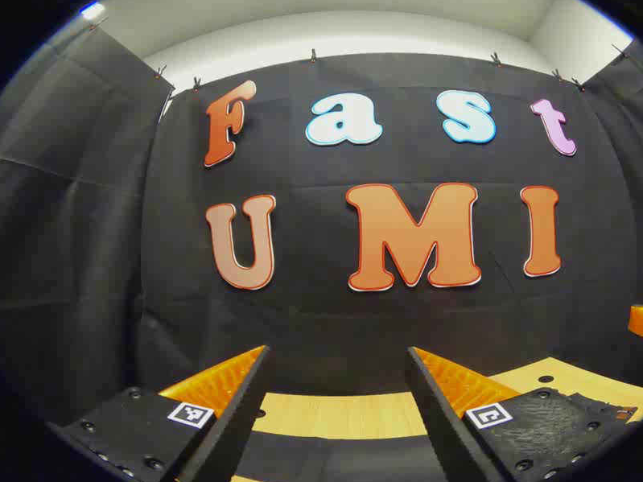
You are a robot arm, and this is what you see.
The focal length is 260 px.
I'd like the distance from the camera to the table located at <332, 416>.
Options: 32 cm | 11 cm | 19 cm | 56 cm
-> 56 cm
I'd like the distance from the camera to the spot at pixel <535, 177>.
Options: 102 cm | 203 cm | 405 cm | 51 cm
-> 51 cm
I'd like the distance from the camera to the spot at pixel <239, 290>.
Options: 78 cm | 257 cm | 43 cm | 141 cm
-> 78 cm
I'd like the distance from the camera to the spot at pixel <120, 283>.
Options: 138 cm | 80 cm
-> 80 cm
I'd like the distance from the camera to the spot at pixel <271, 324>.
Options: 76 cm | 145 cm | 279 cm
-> 76 cm
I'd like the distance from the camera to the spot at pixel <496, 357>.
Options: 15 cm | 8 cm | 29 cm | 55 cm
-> 55 cm
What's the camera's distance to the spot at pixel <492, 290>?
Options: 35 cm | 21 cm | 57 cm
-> 57 cm
